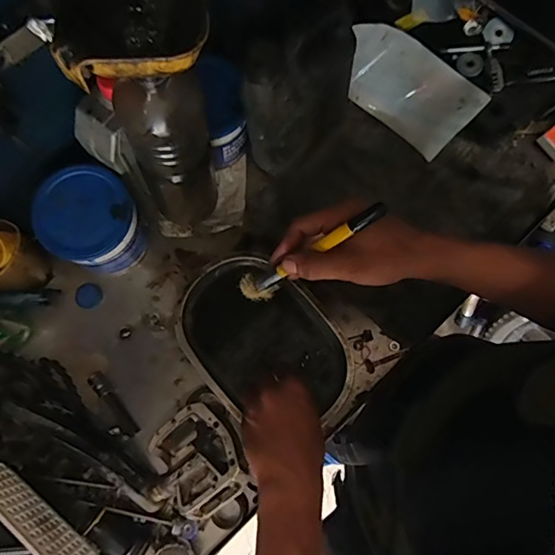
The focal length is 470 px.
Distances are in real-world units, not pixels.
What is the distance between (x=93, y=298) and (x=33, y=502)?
226 mm

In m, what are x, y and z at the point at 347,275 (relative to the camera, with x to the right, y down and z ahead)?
(0.062, -0.001, 0.419)

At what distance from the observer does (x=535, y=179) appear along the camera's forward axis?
0.601 meters

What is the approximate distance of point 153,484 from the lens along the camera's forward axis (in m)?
0.513

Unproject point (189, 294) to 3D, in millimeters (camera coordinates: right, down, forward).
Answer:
(-104, 20, 556)

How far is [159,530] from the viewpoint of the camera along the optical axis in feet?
1.677

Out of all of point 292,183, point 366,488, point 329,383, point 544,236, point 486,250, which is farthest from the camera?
point 544,236

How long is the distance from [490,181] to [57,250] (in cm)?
51.8

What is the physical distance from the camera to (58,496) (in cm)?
50.6

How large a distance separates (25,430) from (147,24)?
15.42 inches

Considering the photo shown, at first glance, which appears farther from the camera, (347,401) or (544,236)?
(544,236)

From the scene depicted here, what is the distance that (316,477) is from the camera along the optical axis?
421mm

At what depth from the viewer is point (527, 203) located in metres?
0.591

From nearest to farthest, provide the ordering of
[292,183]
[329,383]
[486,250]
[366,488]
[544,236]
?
[486,250], [366,488], [329,383], [292,183], [544,236]

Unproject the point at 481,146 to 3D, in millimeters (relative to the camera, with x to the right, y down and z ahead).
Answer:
(263, -170, 612)

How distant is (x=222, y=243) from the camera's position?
596mm

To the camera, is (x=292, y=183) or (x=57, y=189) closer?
(x=57, y=189)

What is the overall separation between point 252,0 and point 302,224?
31.5 centimetres

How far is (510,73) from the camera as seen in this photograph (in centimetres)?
57.2

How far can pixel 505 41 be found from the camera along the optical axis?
58.5 centimetres

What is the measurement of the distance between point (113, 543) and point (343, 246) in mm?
384

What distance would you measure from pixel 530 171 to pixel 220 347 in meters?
0.449
